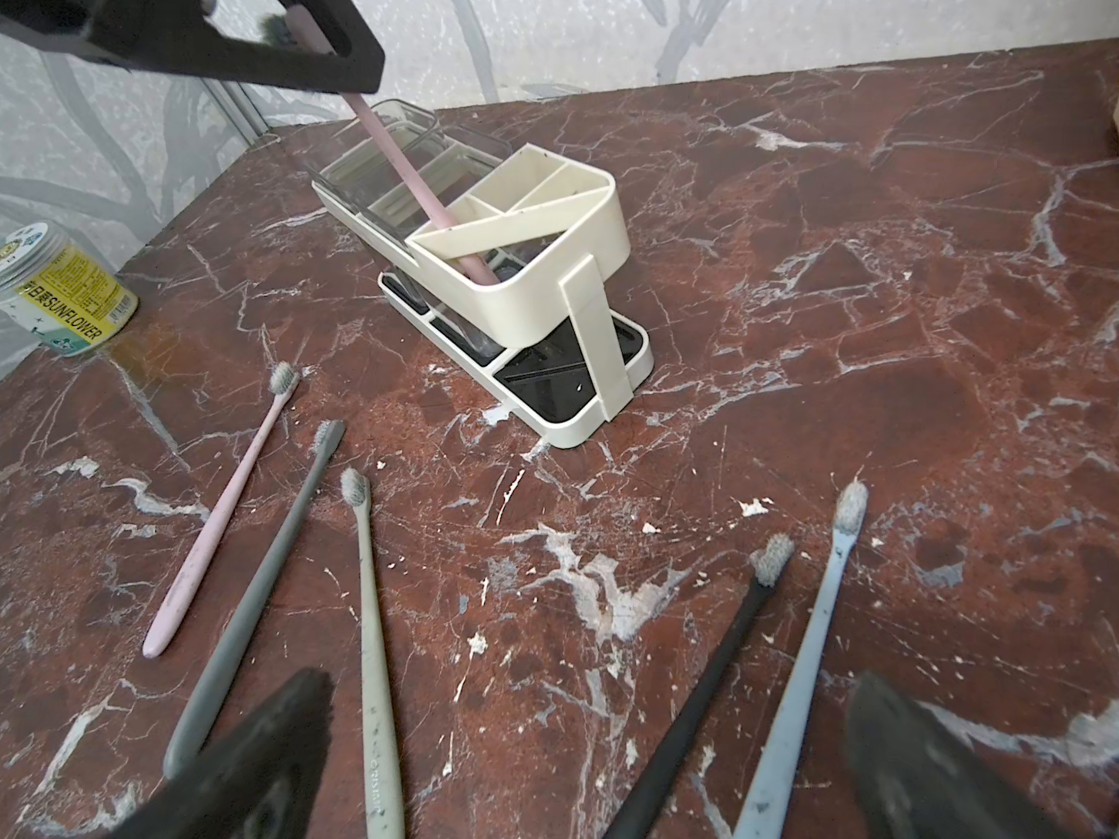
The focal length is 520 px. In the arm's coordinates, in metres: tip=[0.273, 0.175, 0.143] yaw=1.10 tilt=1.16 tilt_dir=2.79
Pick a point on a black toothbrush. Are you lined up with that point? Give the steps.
Black toothbrush: at (703, 691)
Going straight down, the gripper lands at: (678, 774)
Gap right in the image ≈ 0.013 m
Gap up in the image ≈ 0.026 m
Image right, in the arm's axes = (cos(yaw), sin(yaw)) = (cos(1.10), sin(1.10)) = (0.454, 0.891)
Image up, in the arm's axes = (-sin(yaw), cos(yaw)) = (-0.891, 0.454)
Move = gap right × image right + gap up × image up = 0.013 × (0.454, 0.891) + 0.026 × (-0.891, 0.454) = (-0.017, 0.023) m
New position = tip + move = (0.273, 0.175) + (-0.017, 0.023) = (0.256, 0.198) m
Distance to move = √((-0.017)² + 0.023²) = 0.029 m
Lined up (within 0.02 m)? 0.029 ≥ 0.02, so no
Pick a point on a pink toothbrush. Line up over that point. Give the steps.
Pink toothbrush: at (425, 197)
Going straight down, the gripper lands at: (678, 774)
Gap right in the image ≈ -0.076 m
Gap up in the image ≈ 0.194 m
Image right, in the arm's axes = (cos(yaw), sin(yaw)) = (cos(1.10), sin(1.10)) = (0.454, 0.891)
Image up, in the arm's axes = (-sin(yaw), cos(yaw)) = (-0.891, 0.454)
Move = gap right × image right + gap up × image up = -0.076 × (0.454, 0.891) + 0.194 × (-0.891, 0.454) = (-0.207, 0.020) m
New position = tip + move = (0.273, 0.175) + (-0.207, 0.020) = (0.066, 0.195) m
Distance to move = √((-0.207)² + 0.020²) = 0.208 m
Lined up already (within 0.02 m)? 0.208 ≥ 0.02, so no
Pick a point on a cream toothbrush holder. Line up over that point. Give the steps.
Cream toothbrush holder: at (582, 250)
Going straight down, the gripper lands at: (678, 774)
Gap right in the image ≈ -0.010 m
Gap up in the image ≈ 0.168 m
Image right, in the arm's axes = (cos(yaw), sin(yaw)) = (cos(1.10), sin(1.10)) = (0.454, 0.891)
Image up, in the arm's axes = (-sin(yaw), cos(yaw)) = (-0.891, 0.454)
Move = gap right × image right + gap up × image up = -0.010 × (0.454, 0.891) + 0.168 × (-0.891, 0.454) = (-0.154, 0.067) m
New position = tip + move = (0.273, 0.175) + (-0.154, 0.067) = (0.119, 0.242) m
Distance to move = √((-0.154)² + 0.067²) = 0.168 m
Lined up already (within 0.02 m)? 0.168 ≥ 0.02, so no
